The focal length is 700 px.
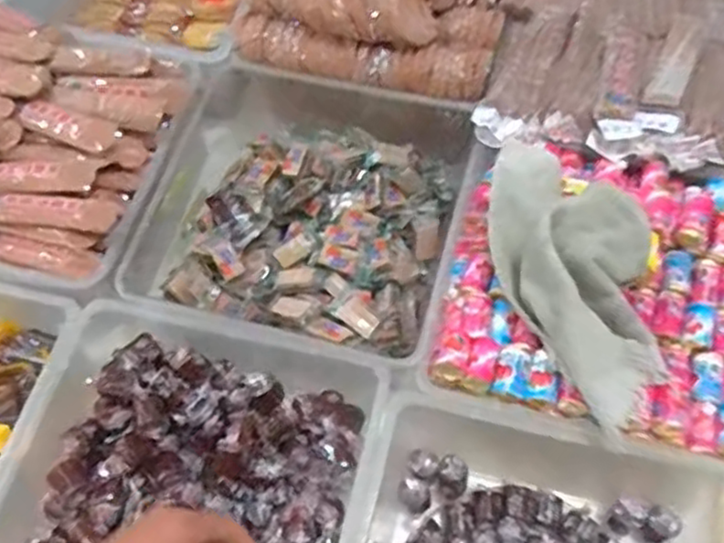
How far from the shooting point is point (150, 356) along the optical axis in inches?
26.18

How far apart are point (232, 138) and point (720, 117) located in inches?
21.14

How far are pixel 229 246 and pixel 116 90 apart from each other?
0.653 ft

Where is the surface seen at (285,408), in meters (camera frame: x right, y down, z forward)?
(-0.074, 0.133, 0.681)

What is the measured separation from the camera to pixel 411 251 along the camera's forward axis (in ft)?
2.433

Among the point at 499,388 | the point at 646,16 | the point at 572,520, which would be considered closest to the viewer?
the point at 499,388

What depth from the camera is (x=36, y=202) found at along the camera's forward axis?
65.4cm

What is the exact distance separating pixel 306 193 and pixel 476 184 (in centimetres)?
18.6

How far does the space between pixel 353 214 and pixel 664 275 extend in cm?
31.0

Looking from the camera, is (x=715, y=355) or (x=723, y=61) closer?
(x=715, y=355)

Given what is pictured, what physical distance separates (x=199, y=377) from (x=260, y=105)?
0.361m

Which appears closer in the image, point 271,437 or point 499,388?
point 499,388

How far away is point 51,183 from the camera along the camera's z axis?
0.668 meters

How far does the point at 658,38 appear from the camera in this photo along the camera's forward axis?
69.2 cm

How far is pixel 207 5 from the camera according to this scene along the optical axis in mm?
854

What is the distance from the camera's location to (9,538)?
0.580 metres

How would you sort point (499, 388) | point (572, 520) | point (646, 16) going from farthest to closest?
point (646, 16), point (572, 520), point (499, 388)

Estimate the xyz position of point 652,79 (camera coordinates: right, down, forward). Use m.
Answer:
(0.276, -0.183, 0.666)

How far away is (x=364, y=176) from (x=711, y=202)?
335 mm

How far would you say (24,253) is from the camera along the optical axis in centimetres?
68.1

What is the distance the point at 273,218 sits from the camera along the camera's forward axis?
750 mm

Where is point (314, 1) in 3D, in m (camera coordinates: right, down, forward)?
(-0.047, -0.268, 0.694)

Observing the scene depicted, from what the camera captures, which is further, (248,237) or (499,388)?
(248,237)
